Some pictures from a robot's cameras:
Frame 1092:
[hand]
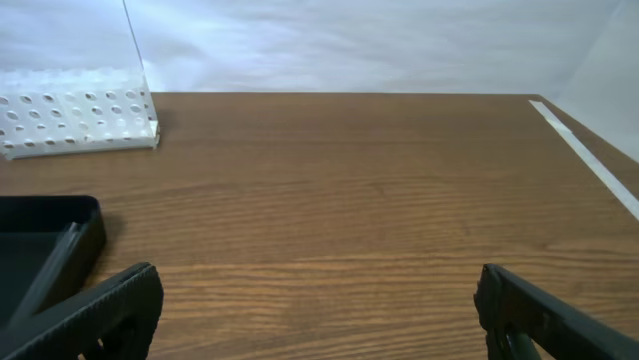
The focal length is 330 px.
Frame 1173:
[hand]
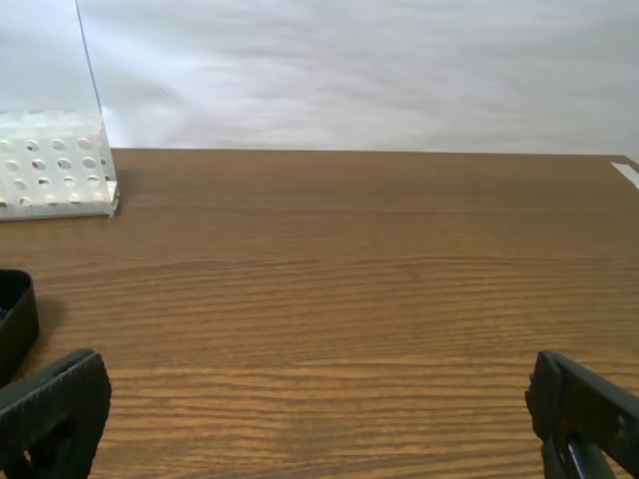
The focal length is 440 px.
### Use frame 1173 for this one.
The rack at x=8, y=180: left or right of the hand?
Left, judging by the image.

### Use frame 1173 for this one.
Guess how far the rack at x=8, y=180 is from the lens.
It's 40.1 centimeters away.

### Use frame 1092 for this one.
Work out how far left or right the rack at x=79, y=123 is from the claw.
Around 31.5 centimeters to the left.

